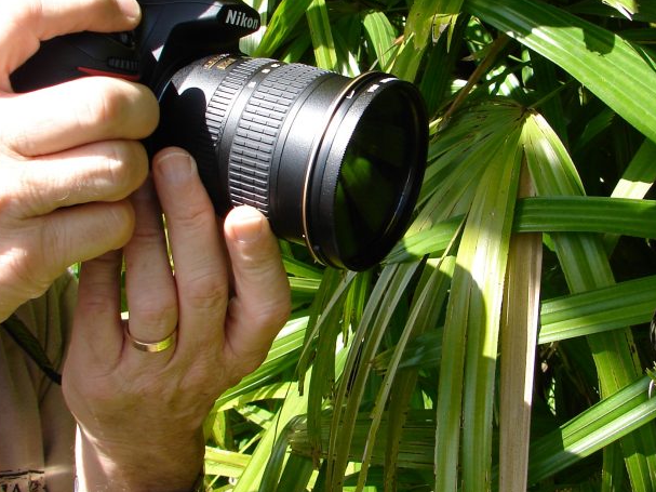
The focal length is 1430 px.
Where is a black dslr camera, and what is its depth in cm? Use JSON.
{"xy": [262, 118], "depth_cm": 59.1}
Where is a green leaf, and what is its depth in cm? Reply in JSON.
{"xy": [650, 95], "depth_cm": 66.7}
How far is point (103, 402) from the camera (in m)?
0.650
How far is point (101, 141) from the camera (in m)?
0.577
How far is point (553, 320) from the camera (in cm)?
65.5
